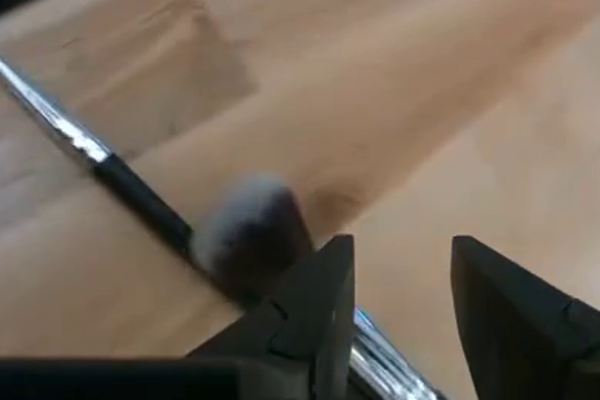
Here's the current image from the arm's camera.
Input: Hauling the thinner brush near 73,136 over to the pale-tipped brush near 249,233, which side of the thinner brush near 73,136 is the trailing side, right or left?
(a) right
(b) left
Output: b
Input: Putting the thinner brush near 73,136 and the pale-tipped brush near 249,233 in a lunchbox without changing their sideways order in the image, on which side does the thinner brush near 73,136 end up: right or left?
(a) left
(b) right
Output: a
